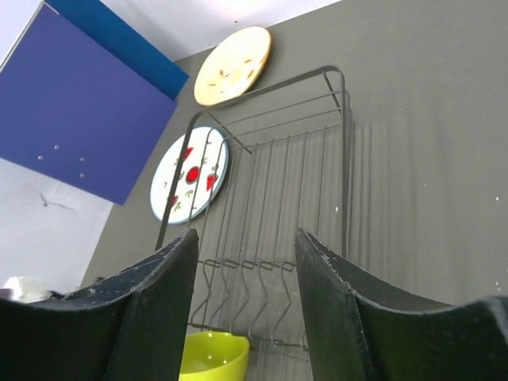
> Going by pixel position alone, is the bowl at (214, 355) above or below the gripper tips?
The bowl at (214, 355) appears below the gripper tips in the image.
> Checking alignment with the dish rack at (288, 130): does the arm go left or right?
Hmm, right.
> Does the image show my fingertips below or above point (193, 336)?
The fingertips appear above point (193, 336) in the image.
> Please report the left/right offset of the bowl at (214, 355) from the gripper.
Approximately 4.5 cm to the left.
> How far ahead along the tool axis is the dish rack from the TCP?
Around 33.0 cm forward.
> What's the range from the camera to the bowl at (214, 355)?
It's about 38.3 cm away.
